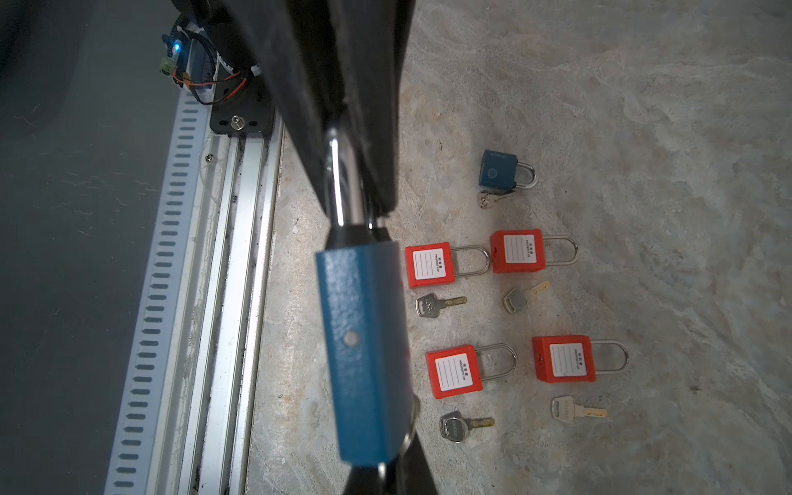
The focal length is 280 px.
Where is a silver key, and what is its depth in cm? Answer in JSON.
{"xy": [455, 425], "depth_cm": 26.8}
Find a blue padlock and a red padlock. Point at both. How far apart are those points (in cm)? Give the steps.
Blue padlock: at (499, 163), depth ~ 30.3 cm
Red padlock: at (518, 246), depth ~ 28.0 cm
Gap in the image plane ~ 8.6 cm
Depth gap = 30.3 - 28.0 = 2.3 cm
Straight-line distance = sqrt(gap in the image plane**2 + depth gap**2) = sqrt(8.6**2 + 2.3**2) = 8.9 cm
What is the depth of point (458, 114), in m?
0.331
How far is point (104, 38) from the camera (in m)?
0.360
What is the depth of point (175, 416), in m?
0.276
